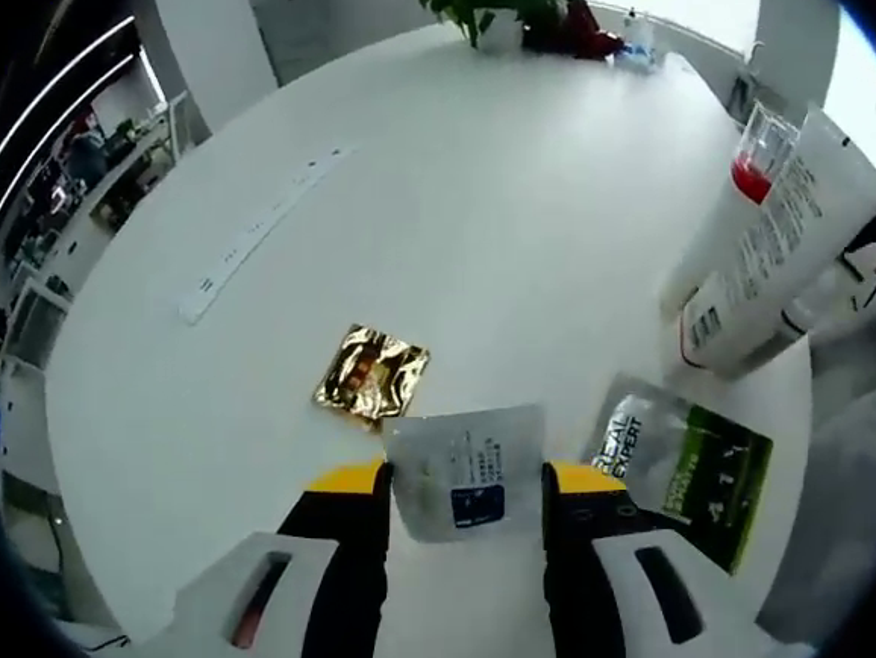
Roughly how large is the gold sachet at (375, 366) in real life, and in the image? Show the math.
Real size ≈ 5.8 cm
Edge pixels: (355, 416), (388, 335)
Size in pixels = √((388 − 355)² + (416 − 335)²) = 87 px
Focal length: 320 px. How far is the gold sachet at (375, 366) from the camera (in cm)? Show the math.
Depth = focal length × real size ÷ size in pixels = 320 × 5.8 ÷ 87 = 21.3 cm
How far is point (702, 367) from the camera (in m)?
0.15
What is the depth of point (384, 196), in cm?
29.8
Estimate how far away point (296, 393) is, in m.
0.20
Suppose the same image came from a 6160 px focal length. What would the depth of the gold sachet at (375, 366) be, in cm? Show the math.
Depth = focal length × real size ÷ size in pixels = 6160 × 5.8 ÷ 87 = 410.7 cm
